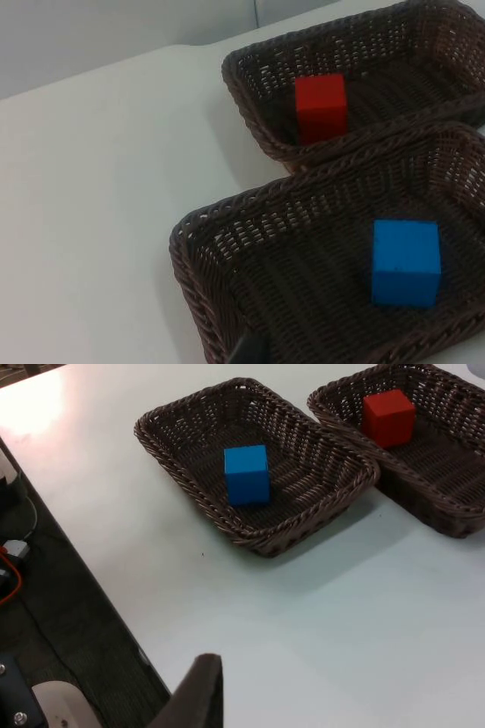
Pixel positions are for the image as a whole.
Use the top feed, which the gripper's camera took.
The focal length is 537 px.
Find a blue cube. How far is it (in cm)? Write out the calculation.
Location: (404, 262)
Edge pixels: (405, 305), (408, 221)
Size in pixels = sqrt((408 - 405)**2 + (305 - 221)**2) = 84 px
True size ~ 6.8 cm
Distance = focal length * true size / size in pixels = 537 * 6.8 / 84 = 43.5 cm
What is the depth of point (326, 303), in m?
0.446
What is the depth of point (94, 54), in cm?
70.1
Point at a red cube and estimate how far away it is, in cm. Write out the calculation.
Location: (321, 105)
Edge pixels: (296, 111), (347, 106)
Size in pixels = sqrt((347 - 296)**2 + (111 - 106)**2) = 51 px
True size ~ 4.9 cm
Distance = focal length * true size / size in pixels = 537 * 4.9 / 51 = 51.6 cm
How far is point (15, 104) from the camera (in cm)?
67.5
